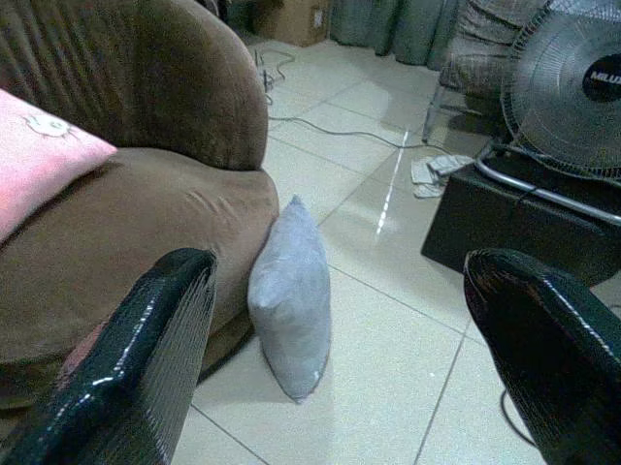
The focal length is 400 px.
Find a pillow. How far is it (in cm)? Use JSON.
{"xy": [289, 275], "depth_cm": 69.9}
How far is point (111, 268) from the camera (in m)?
0.629
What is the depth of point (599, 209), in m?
0.968
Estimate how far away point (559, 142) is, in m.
0.986
